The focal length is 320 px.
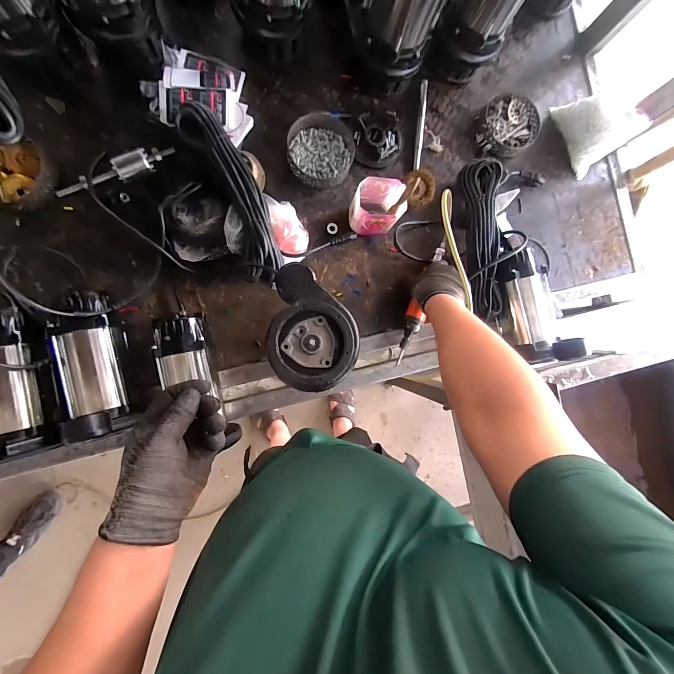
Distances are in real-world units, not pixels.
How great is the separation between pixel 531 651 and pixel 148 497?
30.1cm

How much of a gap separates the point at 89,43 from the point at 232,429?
0.777 m

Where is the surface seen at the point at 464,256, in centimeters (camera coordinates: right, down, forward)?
(27.3, -17.3, 68.4)

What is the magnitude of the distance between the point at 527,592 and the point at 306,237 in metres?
0.571

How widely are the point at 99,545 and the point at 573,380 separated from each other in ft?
2.974

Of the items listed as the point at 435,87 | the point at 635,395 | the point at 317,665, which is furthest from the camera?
the point at 635,395

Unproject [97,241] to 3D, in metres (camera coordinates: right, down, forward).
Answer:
(-0.440, -0.177, 0.586)

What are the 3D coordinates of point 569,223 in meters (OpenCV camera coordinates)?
(0.559, -0.274, 0.767)

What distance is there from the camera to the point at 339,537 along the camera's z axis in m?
0.280

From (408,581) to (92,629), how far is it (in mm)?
266

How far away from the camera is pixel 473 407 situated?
356 millimetres

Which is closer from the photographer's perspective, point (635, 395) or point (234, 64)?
point (234, 64)

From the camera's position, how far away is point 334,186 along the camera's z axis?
2.193 feet

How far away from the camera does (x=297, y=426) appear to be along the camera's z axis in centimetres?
144.8

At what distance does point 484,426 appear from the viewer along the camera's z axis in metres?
0.331

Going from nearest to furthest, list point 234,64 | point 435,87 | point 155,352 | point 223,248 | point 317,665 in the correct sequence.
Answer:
point 317,665, point 155,352, point 223,248, point 234,64, point 435,87

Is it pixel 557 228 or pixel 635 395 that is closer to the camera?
pixel 557 228

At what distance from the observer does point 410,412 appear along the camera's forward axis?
5.179 ft

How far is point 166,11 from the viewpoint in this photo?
633 millimetres

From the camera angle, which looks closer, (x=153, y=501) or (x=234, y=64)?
(x=153, y=501)

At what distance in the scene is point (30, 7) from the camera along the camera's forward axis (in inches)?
19.40

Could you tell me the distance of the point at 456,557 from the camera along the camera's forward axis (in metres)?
0.227

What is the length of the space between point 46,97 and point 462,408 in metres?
0.885
